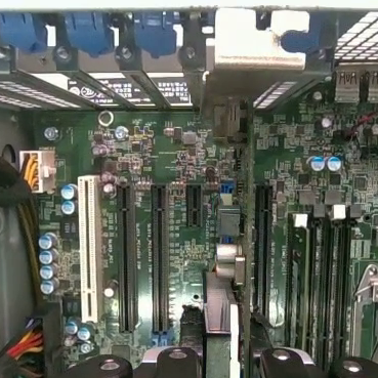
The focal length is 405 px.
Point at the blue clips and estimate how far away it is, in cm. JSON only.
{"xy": [87, 35], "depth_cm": 11.6}
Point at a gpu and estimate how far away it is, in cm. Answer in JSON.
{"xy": [221, 358], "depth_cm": 12.5}
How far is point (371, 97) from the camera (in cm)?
21.7
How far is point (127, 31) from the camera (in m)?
0.122
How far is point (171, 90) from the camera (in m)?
0.176
